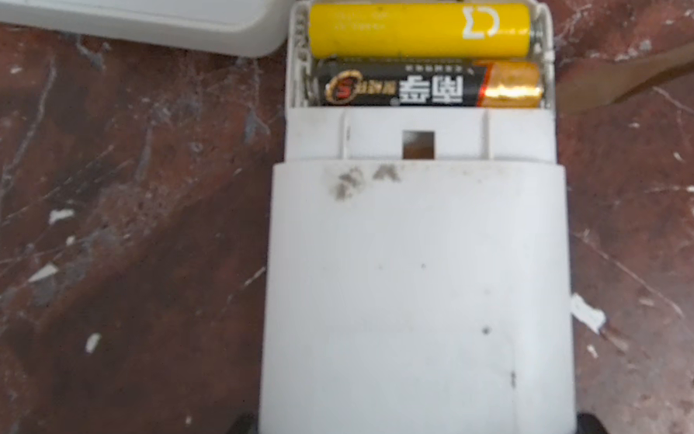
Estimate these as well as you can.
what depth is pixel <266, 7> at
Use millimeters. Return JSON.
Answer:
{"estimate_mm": 100}
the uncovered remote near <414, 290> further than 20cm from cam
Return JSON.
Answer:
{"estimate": false}
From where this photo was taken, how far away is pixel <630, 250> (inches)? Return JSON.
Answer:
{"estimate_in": 3.9}
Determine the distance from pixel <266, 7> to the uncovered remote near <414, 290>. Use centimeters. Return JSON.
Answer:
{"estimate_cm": 5.7}
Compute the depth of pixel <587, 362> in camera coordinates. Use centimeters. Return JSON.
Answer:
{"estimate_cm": 9.9}
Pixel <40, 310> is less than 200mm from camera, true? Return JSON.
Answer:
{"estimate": true}
